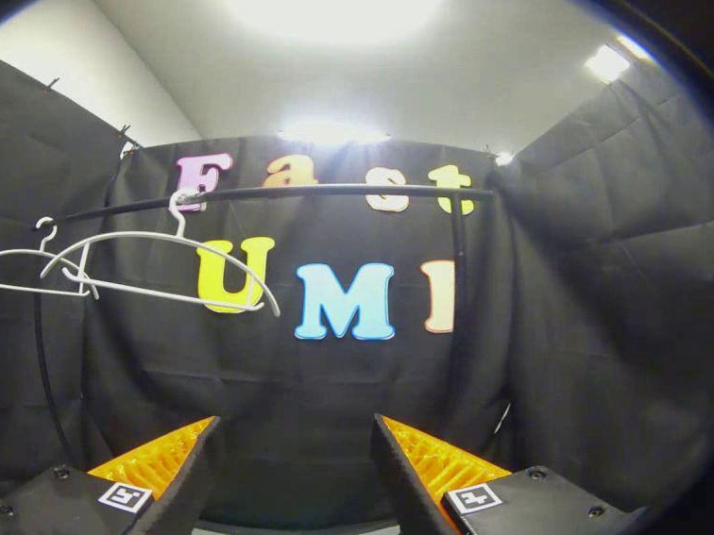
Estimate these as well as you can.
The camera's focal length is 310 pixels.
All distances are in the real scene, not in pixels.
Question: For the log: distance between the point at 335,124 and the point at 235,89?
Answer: That's roughly 3.4 ft.

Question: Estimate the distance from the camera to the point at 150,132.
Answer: Roughly 6.1 ft.

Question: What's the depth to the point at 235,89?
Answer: That's 6.9 ft.

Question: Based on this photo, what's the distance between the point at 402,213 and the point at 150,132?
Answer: About 7.3 ft, straight-line.

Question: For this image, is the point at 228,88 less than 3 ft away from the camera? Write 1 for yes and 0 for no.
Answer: 0

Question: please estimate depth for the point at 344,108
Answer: Looks like 8.1 ft.

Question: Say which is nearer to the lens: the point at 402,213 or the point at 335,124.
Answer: That's the point at 402,213.

